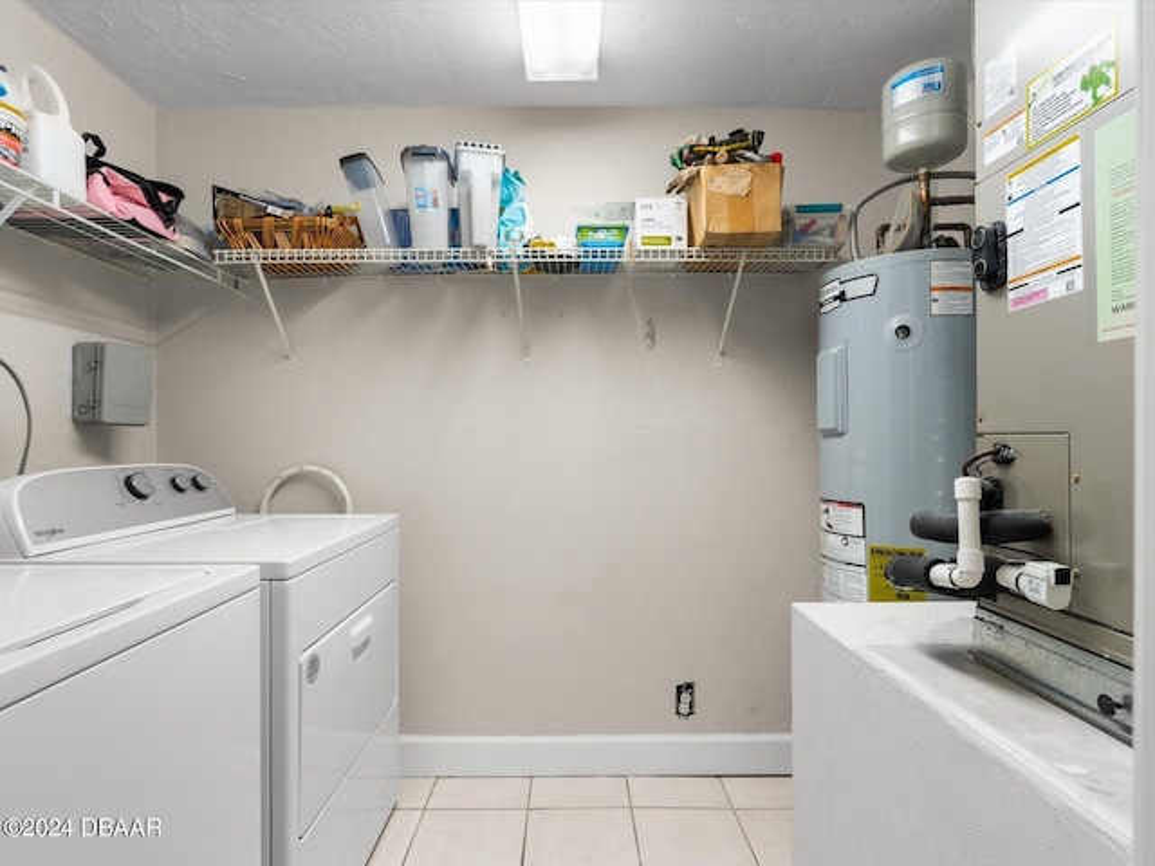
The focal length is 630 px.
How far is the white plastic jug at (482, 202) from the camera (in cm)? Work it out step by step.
Endpoints: (479, 142), (474, 249)
Actual size ≈ 34.3 cm
Apparent size = √((479 − 474)² + (249 − 142)²) = 107 px
Distance from the camera = focal length × actual size / apparent size = 630 × 34.3 / 107 = 202.0 cm
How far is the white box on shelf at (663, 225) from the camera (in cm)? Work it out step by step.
Endpoints: (632, 222), (688, 222)
Actual size ≈ 18.1 cm
Apparent size = 688 − 632 = 56 px
Distance from the camera = focal length × actual size / apparent size = 630 × 18.1 / 56 = 203.6 cm
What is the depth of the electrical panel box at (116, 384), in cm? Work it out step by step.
Endpoints: (110, 341), (110, 426)
Actual size ≈ 26.7 cm
Apparent size = 426 − 341 = 85 px
Distance from the camera = focal length × actual size / apparent size = 630 × 26.7 / 85 = 197.9 cm
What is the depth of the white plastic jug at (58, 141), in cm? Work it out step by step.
Endpoints: (32, 65), (84, 201)
Actual size ≈ 36.0 cm
Apparent size = √((84 − 32)² + (201 − 65)²) = 146 px
Distance from the camera = focal length × actual size / apparent size = 630 × 36.0 / 146 = 155.3 cm
